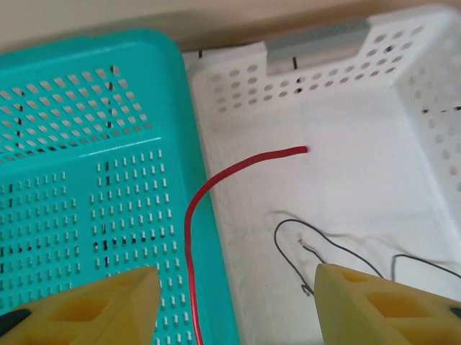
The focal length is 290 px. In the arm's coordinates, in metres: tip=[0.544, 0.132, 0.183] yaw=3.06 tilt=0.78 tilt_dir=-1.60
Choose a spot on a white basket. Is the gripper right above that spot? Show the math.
White basket: pixel (377, 115)
Where the gripper would land: (247, 272)
Gap right in the image ≈ 0.131 m
Gap up in the image ≈ 0.142 m
Image right, in the arm's axes = (cos(yaw), sin(yaw)) = (cos(3.06), sin(3.06)) = (-0.997, 0.082)
Image up, in the arm's axes = (-sin(yaw), cos(yaw)) = (-0.082, -0.997)
Move = gap right × image right + gap up × image up = 0.131 × (-0.997, 0.082) + 0.142 × (-0.082, -0.997) = (-0.142, -0.131) m
New position = tip + move = (0.544, 0.132) + (-0.142, -0.131) = (0.402, 0.001) m
Length of the move = √((-0.142)² + (-0.131)²) = 0.193 m
Lined up (within 0.02 m)? 0.193 ≥ 0.02, so no
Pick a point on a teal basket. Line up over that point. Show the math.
Teal basket: pixel (103, 172)
Where the gripper would land: (247, 272)
Gap right in the image ≈ -0.137 m
Gap up in the image ≈ 0.095 m
Image right, in the arm's axes = (cos(yaw), sin(yaw)) = (cos(3.06), sin(3.06)) = (-0.997, 0.082)
Image up, in the arm's axes = (-sin(yaw), cos(yaw)) = (-0.082, -0.997)
Move = gap right × image right + gap up × image up = -0.137 × (-0.997, 0.082) + 0.095 × (-0.082, -0.997) = (0.129, -0.106) m
New position = tip + move = (0.544, 0.132) + (0.129, -0.106) = (0.673, 0.026) m
Length of the move = √(0.129² + (-0.106)²) = 0.167 m
Lined up to begin with (within 0.02 m)? 0.167 ≥ 0.02, so no
